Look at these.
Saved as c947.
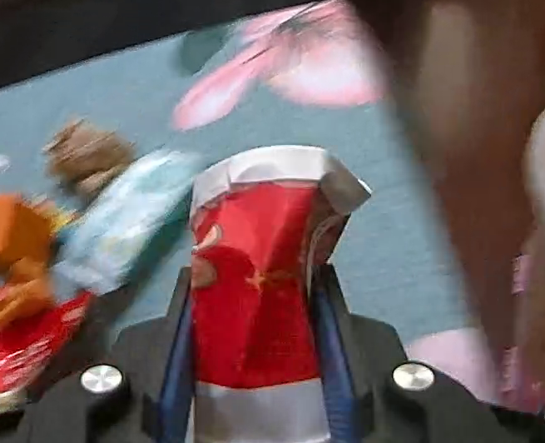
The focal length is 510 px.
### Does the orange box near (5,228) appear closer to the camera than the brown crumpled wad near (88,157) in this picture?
yes

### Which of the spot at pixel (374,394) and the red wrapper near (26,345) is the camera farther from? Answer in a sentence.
That would be the red wrapper near (26,345).

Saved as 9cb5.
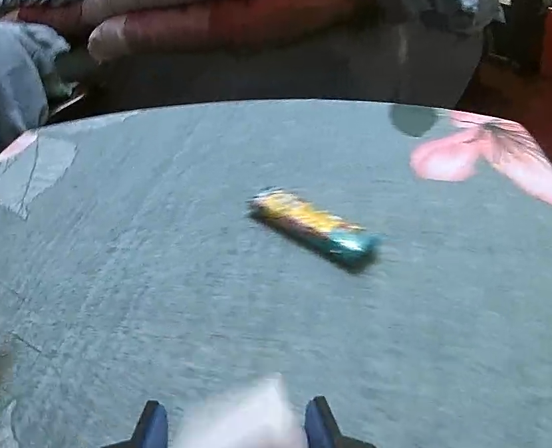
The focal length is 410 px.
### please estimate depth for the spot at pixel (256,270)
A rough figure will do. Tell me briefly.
Roughly 21 cm from the viewpoint.

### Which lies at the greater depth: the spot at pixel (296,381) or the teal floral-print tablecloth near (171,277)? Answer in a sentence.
That would be the teal floral-print tablecloth near (171,277).

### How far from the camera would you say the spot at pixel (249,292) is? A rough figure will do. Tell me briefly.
20 cm.

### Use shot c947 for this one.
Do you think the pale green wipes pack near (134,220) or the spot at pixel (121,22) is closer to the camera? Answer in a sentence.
That's the pale green wipes pack near (134,220).

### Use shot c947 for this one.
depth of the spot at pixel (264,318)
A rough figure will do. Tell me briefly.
Approximately 10 cm.

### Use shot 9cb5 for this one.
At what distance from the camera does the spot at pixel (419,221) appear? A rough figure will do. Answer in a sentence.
The depth is 23 cm.

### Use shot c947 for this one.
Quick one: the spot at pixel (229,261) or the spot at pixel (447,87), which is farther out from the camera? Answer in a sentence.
The spot at pixel (447,87) is farther.

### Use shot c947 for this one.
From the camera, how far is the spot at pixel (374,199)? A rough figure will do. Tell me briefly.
25 cm.

